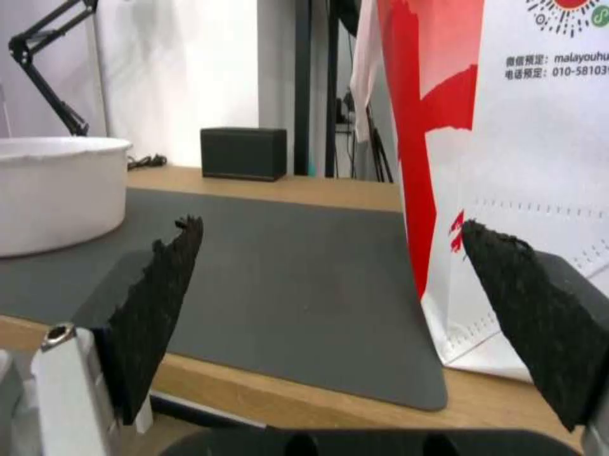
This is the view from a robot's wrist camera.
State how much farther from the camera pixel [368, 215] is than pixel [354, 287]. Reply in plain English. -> That's about 21.3 cm.
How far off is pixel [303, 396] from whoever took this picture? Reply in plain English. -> Roughly 23.7 cm from the viewpoint.
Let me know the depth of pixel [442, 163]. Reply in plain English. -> Estimated at 23.2 cm.
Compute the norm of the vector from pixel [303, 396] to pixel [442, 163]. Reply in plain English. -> The distance is about 17.1 cm.
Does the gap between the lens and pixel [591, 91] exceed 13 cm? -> Yes
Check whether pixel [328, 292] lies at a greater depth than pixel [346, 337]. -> Yes
